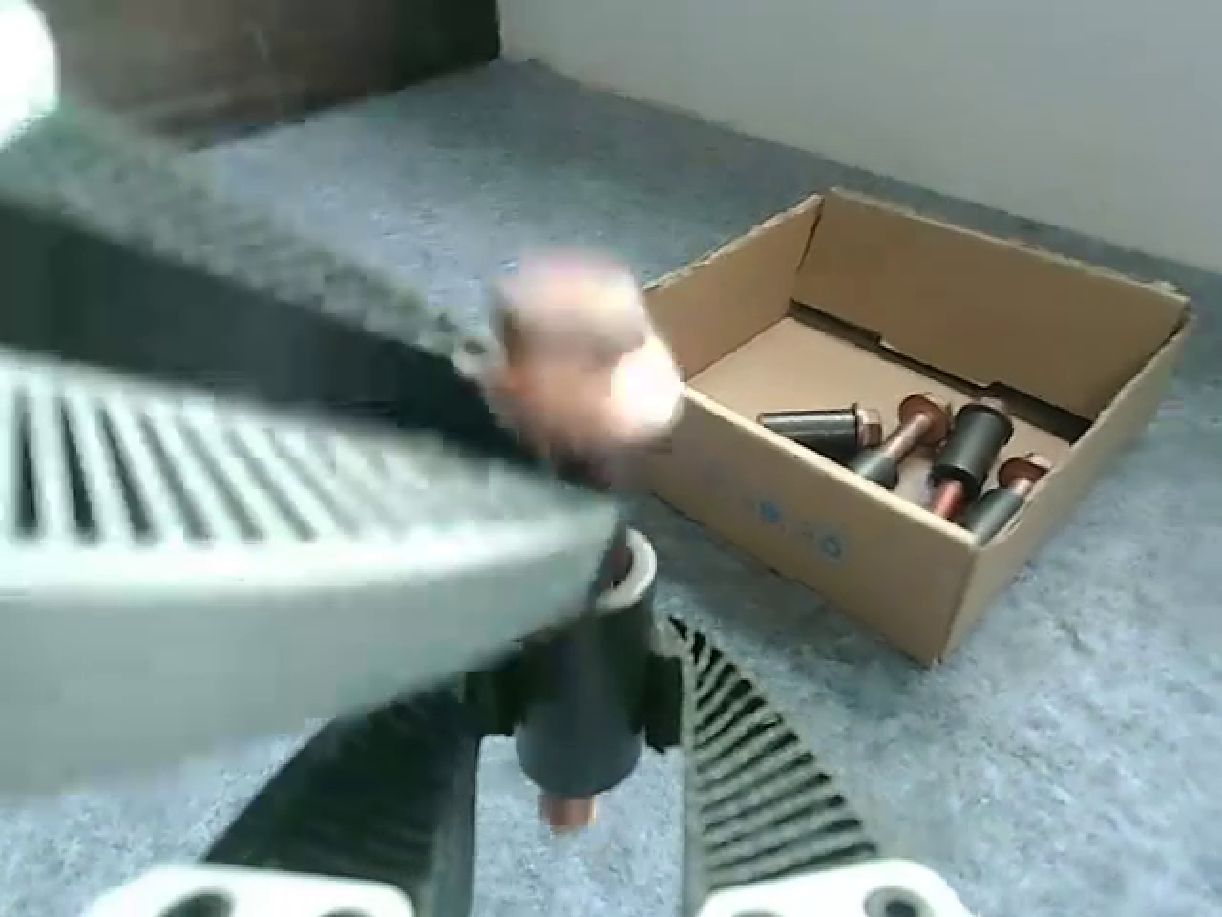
If the camera were level and pointing due north, would the box at 850,297 be toward the west or east?
A: east
B: west
A
If the camera swivels sideways, in which direction, right or left, is the box at 850,297 lost before it is ever centred?
A: left
B: right
A
